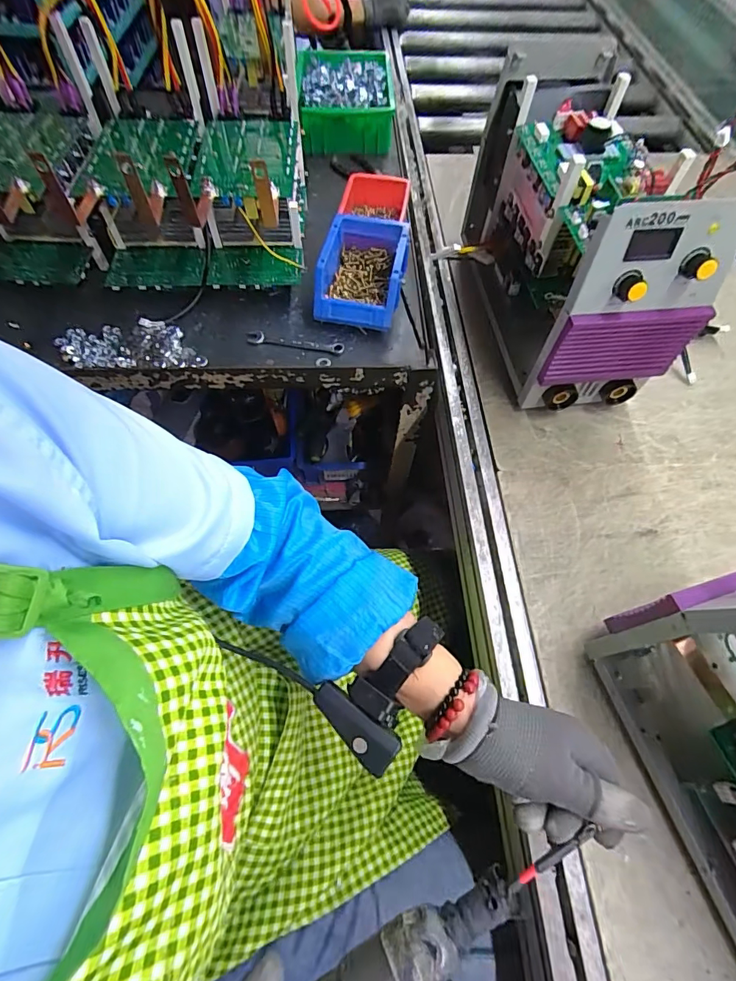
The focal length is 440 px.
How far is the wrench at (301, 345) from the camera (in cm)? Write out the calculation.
Opposite edges: (246, 337), (344, 349)
Actual size across the view ≈ 13.4 cm
Size in the image = √((344 - 246)² + (349 - 337)²) = 99 px
Depth = focal length × actual size / size in the image = 440 × 13.4 / 99 = 59.6 cm
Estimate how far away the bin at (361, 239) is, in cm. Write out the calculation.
Opposite edges: (369, 217), (351, 326)
Actual size across the view ≈ 15.2 cm
Size in the image = √((369 - 351)² + (326 - 217)²) = 110 px
Depth = focal length × actual size / size in the image = 440 × 15.2 / 110 = 60.8 cm
